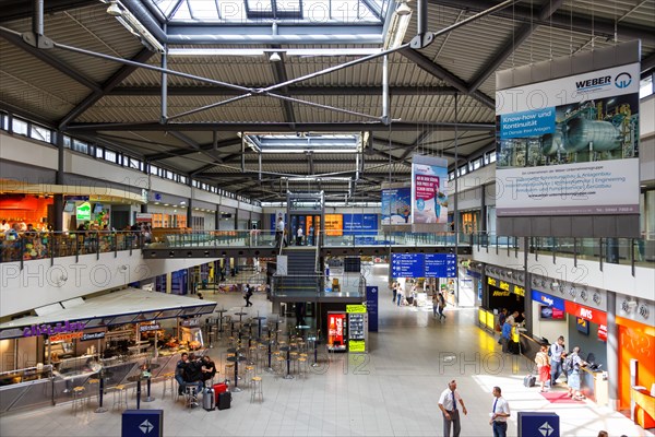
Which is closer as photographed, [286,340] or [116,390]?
[116,390]

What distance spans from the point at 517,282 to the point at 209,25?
14.9 meters

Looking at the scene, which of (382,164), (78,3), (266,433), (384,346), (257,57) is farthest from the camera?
(382,164)

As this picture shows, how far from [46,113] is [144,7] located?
8.57 metres

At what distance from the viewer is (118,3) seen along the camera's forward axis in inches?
389

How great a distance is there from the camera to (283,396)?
1242cm

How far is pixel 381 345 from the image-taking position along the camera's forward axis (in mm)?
18766

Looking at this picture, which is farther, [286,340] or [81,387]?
[286,340]

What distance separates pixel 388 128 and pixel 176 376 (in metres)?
13.6

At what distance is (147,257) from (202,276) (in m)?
17.4

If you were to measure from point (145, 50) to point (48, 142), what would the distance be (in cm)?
742

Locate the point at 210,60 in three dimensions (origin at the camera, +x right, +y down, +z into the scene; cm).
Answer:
(-414, -556, 1569)

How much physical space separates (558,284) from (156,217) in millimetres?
25866

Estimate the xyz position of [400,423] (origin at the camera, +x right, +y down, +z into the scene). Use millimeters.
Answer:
(1703, 4800, 10438)

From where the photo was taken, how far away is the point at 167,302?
51.6 ft

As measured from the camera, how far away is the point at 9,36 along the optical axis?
12008 mm

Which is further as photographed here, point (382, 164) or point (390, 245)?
point (382, 164)

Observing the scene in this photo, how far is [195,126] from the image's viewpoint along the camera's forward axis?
19.0m

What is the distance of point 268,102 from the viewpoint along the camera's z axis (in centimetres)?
1942

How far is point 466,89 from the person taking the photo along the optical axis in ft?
55.1

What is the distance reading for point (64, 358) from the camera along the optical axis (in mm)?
14039

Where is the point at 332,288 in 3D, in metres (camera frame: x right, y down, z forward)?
(0.20, 2.88, 18.20)

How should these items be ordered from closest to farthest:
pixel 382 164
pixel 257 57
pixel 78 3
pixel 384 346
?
pixel 78 3 < pixel 257 57 < pixel 384 346 < pixel 382 164
